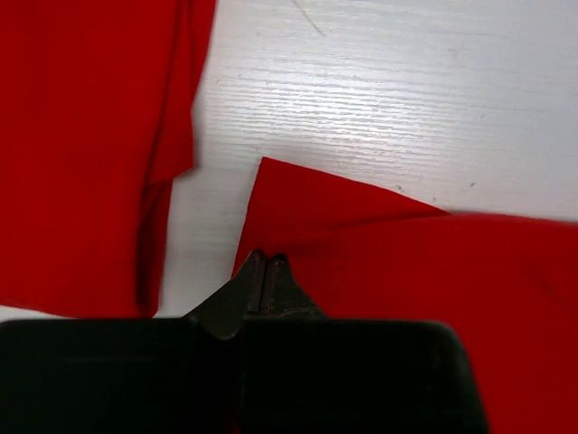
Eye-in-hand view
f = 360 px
Looking at this photo, what's the depth of pixel (321,193)? Roughly is fine. Answer: about 7 inches
I'd like the distance from the camera to pixel (219,155). Roughly is fine. Answer: about 7 inches
For this image, determine the depth of pixel (16,222). Roughly is fine. Answer: about 6 inches
is pixel (172,16) further away than 3.2 inches from cam
(yes/no) Answer: yes
depth from camera for pixel (453,29)
Roughly is fine. Answer: about 7 inches
From the camera, how far is pixel (544,18)? Roughly is fine. Answer: about 6 inches
